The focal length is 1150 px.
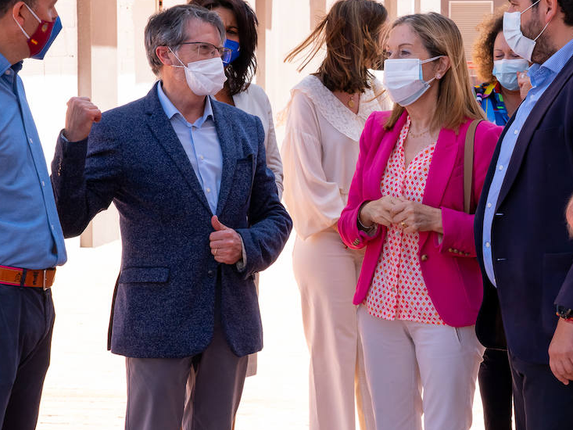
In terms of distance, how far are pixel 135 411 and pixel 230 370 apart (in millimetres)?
373

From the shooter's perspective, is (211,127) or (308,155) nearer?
(211,127)

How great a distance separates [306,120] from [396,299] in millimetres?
1265

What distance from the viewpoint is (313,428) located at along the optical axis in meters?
5.28

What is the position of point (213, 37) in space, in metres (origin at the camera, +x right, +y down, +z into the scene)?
(-0.27, -0.65, 4.24)

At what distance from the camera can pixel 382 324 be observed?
4271 millimetres

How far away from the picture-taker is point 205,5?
535 cm

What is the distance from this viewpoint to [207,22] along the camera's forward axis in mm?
4265

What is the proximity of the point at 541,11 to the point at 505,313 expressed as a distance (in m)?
0.98

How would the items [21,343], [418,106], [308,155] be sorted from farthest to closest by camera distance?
[308,155]
[418,106]
[21,343]

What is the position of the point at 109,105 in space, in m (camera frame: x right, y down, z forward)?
(-2.02, -1.24, 13.25)

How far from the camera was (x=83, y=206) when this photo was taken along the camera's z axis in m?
3.98

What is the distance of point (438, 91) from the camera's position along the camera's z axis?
433 cm

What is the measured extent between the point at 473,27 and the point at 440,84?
35.8m

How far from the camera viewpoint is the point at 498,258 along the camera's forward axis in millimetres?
3622

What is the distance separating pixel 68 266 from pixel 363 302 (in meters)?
7.98

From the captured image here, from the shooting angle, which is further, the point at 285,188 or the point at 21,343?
the point at 285,188

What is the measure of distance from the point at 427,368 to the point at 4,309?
4.96ft

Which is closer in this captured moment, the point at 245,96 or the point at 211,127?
the point at 211,127

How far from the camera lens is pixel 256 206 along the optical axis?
14.6 ft

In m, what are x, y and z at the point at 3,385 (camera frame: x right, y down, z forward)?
(-0.87, 0.52, 3.58)

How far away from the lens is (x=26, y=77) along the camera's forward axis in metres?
11.7

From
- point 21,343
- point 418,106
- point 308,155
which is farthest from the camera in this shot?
point 308,155
